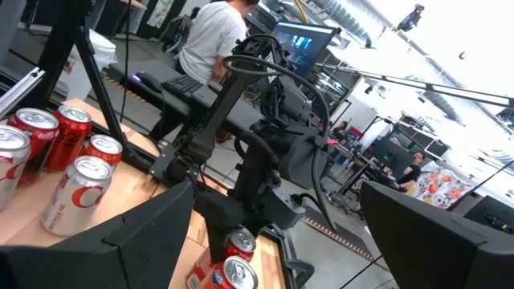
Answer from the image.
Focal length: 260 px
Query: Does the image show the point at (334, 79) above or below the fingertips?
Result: Above
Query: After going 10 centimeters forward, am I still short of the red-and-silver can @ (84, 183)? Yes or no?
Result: Yes
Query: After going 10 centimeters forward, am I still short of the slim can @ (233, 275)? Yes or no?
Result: Yes
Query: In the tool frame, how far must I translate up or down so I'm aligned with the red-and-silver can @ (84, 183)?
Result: Down: 128 millimeters
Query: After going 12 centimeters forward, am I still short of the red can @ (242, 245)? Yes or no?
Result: Yes
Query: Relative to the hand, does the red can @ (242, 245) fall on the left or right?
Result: Left
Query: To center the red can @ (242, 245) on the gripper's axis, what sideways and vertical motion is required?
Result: Left: 30 millimeters, down: 215 millimeters
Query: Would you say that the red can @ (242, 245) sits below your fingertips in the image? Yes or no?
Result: Yes
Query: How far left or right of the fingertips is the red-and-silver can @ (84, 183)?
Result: Left: 261 millimeters
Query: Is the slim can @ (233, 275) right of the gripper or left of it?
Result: Left
